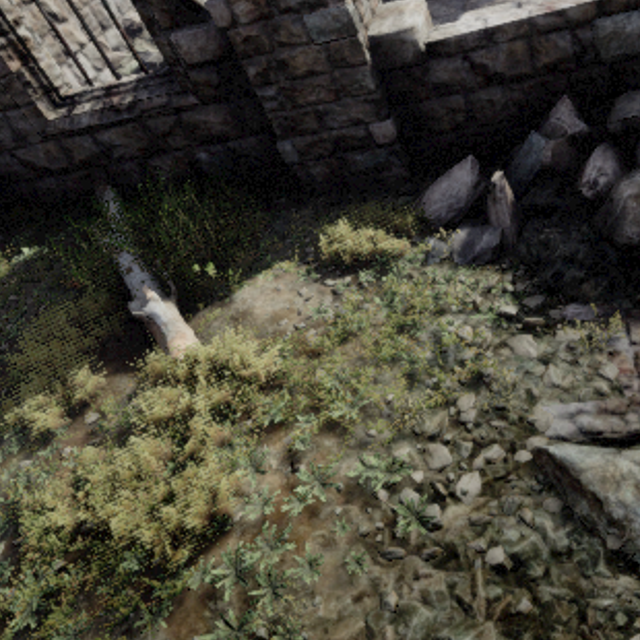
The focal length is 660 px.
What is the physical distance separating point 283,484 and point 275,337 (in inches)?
60.4

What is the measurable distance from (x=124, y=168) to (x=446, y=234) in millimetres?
4273

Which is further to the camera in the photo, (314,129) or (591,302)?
(314,129)

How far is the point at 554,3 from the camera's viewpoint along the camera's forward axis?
623 centimetres

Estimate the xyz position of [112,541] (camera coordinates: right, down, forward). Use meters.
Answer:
(-1.26, 1.37, 4.90)

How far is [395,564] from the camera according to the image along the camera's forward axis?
4399 millimetres

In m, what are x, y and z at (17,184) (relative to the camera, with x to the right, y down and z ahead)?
(-3.72, -1.81, 9.11)

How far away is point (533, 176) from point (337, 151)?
2290mm

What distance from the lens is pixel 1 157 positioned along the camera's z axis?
29.0 ft

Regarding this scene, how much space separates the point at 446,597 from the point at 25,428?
12.5 ft

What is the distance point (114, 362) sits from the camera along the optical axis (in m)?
6.58

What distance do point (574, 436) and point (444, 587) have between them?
4.39ft

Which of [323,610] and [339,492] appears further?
[339,492]

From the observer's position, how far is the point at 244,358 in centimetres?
573

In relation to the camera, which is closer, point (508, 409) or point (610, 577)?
point (610, 577)

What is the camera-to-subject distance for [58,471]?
5.77m

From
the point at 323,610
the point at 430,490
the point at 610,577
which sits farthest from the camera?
the point at 430,490

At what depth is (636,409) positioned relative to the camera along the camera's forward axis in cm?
452

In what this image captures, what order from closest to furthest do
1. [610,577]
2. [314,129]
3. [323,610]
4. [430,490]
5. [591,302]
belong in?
1. [610,577]
2. [323,610]
3. [430,490]
4. [591,302]
5. [314,129]

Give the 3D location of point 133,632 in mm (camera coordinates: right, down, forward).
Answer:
(-1047, 1826, 4642)

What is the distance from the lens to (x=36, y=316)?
7514mm

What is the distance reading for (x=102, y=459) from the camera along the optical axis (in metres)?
5.61

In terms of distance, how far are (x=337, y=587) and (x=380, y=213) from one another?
374cm
